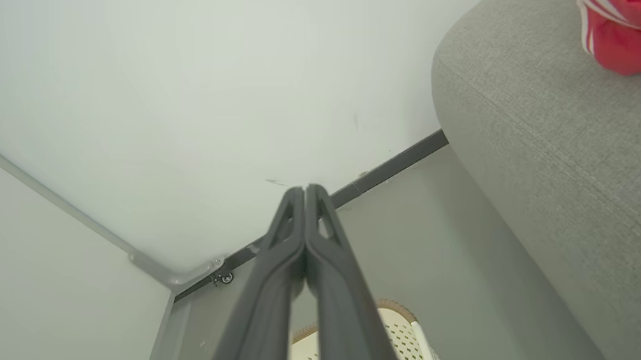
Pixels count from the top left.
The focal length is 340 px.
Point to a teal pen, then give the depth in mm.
The camera can't see the teal pen from here.

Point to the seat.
(595, 165)

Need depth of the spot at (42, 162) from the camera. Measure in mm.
Depth: 857 millimeters.

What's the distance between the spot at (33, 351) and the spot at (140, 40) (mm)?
706 millimeters

